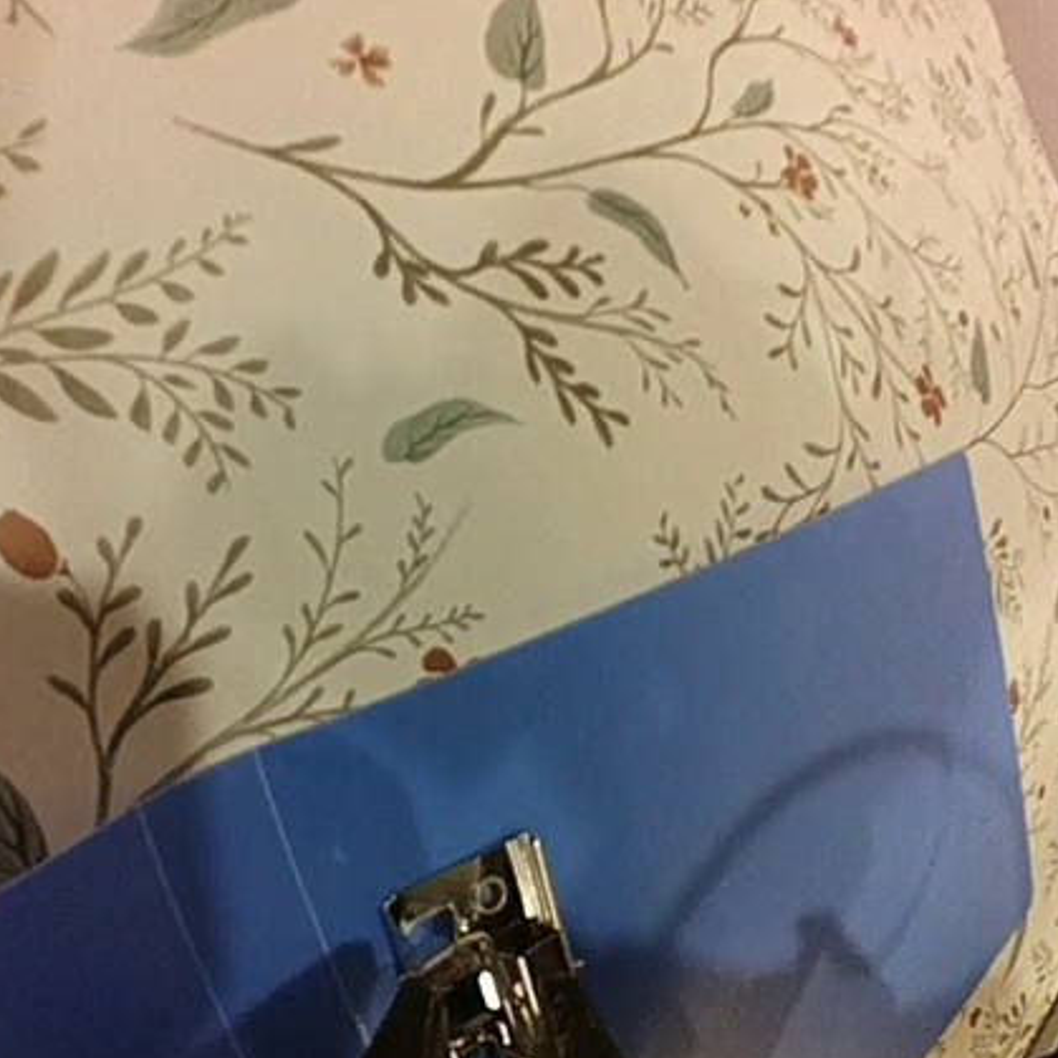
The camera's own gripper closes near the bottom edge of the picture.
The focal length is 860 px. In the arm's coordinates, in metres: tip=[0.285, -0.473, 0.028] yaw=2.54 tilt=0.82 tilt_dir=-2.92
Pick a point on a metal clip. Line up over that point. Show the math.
Metal clip: pixel (478, 930)
Spot straight below the gripper: (392, 964)
Gap right in the image ≈ 0.014 m
Gap up in the image ≈ 0.003 m
Image right, in the arm's axes = (cos(yaw), sin(yaw)) = (cos(2.54), sin(2.54)) = (-0.824, 0.566)
Image up, in the arm's axes = (-sin(yaw), cos(yaw)) = (-0.566, -0.824)
Move = gap right × image right + gap up × image up = 0.014 × (-0.824, 0.566) + 0.003 × (-0.566, -0.824) = (-0.013, 0.005) m
Goal = tip + move = (0.285, -0.473) + (-0.013, 0.005) = (0.272, -0.468) m
Distance to move = √((-0.013)² + 0.005²) = 0.014 m
Already lined up (within 0.02 m)? 0.014 < 0.02, so yes
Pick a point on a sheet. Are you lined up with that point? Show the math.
Sheet: pixel (203, 357)
Spot straight below the gripper: (392, 964)
Gap right in the image ≈ -0.030 m
Gap up in the image ≈ 0.081 m
Image right, in the arm's axes = (cos(yaw), sin(yaw)) = (cos(2.54), sin(2.54)) = (-0.824, 0.566)
Image up, in the arm's axes = (-sin(yaw), cos(yaw)) = (-0.566, -0.824)
Move = gap right × image right + gap up × image up = -0.030 × (-0.824, 0.566) + 0.081 × (-0.566, -0.824) = (-0.021, -0.084) m
Goal = tip + move = (0.285, -0.473) + (-0.021, -0.084) = (0.264, -0.557) m
Distance to move = √((-0.021)² + (-0.084)²) = 0.087 m
Lined up (within 0.02 m)? 0.087 ≥ 0.02, so no
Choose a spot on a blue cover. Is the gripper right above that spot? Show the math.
Blue cover: pixel (758, 761)
Spot straight below the gripper: (392, 964)
Gap right in the image ≈ 0.081 m
Gap up in the image ≈ 0.024 m
Image right, in the arm's axes = (cos(yaw), sin(yaw)) = (cos(2.54), sin(2.54)) = (-0.824, 0.566)
Image up, in the arm's axes = (-sin(yaw), cos(yaw)) = (-0.566, -0.824)
Move = gap right × image right + gap up × image up = 0.081 × (-0.824, 0.566) + 0.024 × (-0.566, -0.824) = (-0.080, 0.026) m
Goal = tip + move = (0.285, -0.473) + (-0.080, 0.026) = (0.205, -0.447) m
Distance to move = √((-0.080)² + 0.026²) = 0.084 m
Lined up (within 0.02 m)? 0.084 ≥ 0.02, so no
